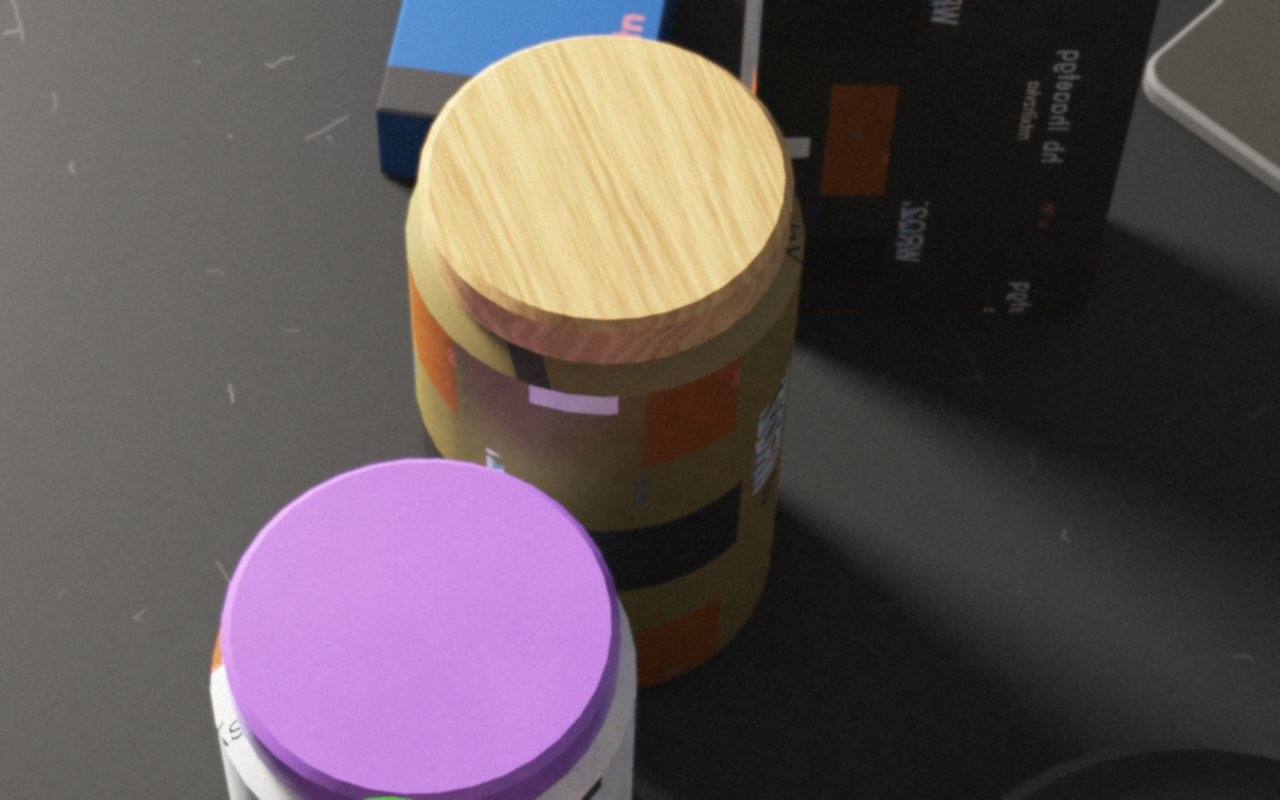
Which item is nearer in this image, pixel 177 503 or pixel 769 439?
pixel 769 439

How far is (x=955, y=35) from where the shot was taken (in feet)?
2.37

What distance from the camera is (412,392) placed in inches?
31.37

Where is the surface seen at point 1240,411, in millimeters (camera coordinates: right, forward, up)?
(153, 799, -3)

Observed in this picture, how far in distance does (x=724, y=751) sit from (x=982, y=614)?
74mm

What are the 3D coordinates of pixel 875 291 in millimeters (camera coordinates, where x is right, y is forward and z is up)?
(61, 805, 28)

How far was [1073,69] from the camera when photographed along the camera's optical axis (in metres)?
0.73

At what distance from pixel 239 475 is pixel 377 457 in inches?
1.36

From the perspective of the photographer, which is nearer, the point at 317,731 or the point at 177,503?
the point at 317,731

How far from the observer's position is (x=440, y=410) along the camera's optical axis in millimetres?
677

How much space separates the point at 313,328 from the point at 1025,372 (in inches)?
7.23

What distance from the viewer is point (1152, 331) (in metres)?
0.81

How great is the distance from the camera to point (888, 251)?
2.594 feet

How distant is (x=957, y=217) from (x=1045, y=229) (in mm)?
23

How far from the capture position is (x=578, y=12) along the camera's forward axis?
2.729 ft

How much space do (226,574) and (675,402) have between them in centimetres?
16.8

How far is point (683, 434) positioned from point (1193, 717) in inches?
6.66

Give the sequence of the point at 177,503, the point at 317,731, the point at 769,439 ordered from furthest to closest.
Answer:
the point at 177,503 → the point at 769,439 → the point at 317,731

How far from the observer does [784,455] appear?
78.9cm

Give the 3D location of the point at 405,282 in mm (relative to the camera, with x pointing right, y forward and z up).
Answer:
(-61, 816, 31)

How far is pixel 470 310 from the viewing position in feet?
2.10

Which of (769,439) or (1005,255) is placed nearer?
(769,439)

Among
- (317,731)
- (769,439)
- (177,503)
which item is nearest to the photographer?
(317,731)
